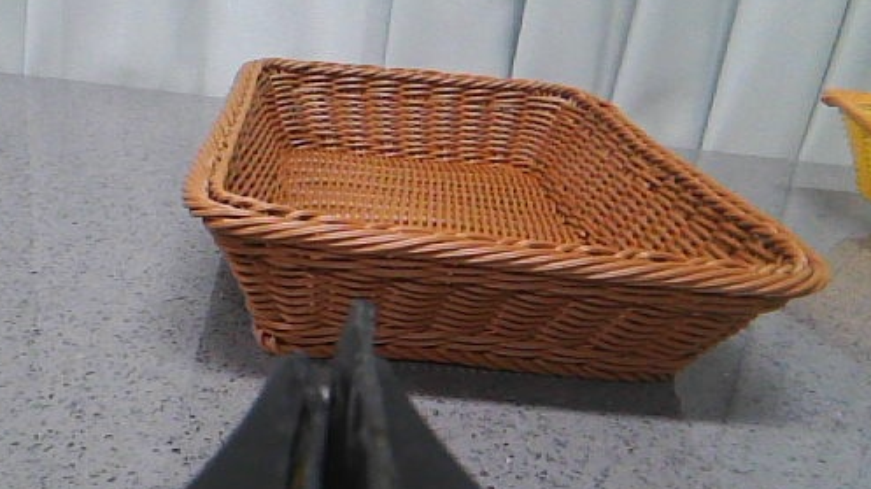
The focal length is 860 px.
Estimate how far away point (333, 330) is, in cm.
32.7
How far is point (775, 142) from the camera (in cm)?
80.7
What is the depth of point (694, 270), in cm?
29.7
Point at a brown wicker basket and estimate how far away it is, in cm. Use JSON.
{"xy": [481, 277], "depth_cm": 30.0}
